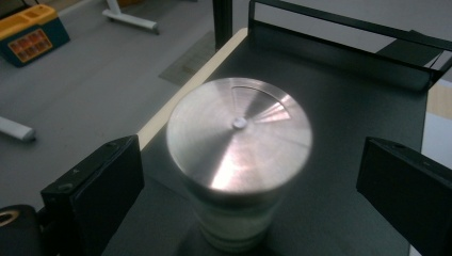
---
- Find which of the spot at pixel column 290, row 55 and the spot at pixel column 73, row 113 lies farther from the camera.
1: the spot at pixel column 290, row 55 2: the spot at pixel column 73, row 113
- 2
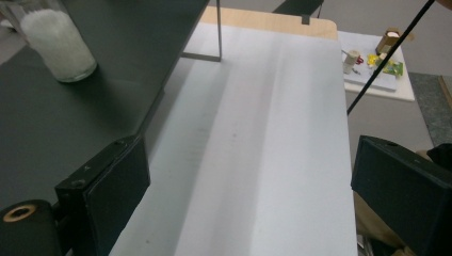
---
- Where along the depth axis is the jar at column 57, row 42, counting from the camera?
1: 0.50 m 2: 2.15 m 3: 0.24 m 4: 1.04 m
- 3
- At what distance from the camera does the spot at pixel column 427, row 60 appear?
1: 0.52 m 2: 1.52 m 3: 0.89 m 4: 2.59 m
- 2
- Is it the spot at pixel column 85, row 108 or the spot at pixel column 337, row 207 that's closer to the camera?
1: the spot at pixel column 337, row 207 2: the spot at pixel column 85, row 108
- 2
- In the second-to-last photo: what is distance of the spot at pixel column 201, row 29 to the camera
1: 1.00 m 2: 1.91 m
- 2
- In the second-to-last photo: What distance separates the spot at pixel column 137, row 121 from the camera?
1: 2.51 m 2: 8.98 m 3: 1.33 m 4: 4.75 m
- 3
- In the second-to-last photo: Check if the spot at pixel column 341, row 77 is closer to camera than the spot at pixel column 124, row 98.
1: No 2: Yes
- 2
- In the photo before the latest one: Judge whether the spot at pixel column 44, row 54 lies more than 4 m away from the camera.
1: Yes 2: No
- 2
